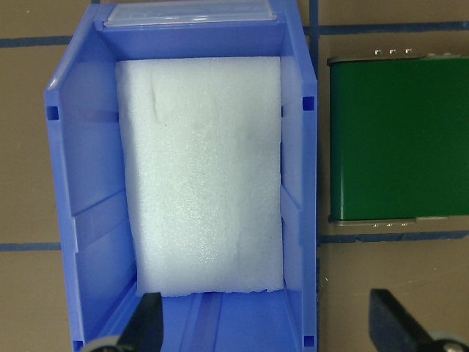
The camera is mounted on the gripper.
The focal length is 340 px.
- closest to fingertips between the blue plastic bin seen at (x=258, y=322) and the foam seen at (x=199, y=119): The blue plastic bin.
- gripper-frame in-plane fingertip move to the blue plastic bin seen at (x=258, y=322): Right: 8 mm, down: 104 mm.
